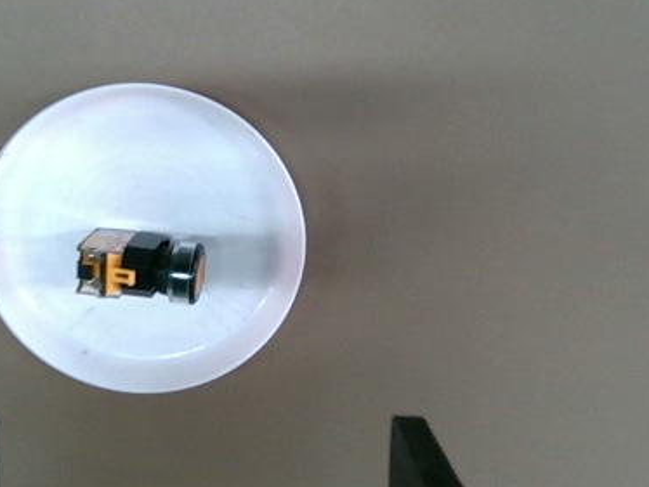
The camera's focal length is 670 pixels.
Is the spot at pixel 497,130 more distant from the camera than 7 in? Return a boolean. true
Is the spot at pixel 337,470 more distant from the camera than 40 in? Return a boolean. false
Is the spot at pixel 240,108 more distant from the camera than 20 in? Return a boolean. false
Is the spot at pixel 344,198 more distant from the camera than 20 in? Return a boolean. false
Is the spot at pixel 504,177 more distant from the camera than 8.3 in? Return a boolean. true
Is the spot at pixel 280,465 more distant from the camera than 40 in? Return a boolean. false
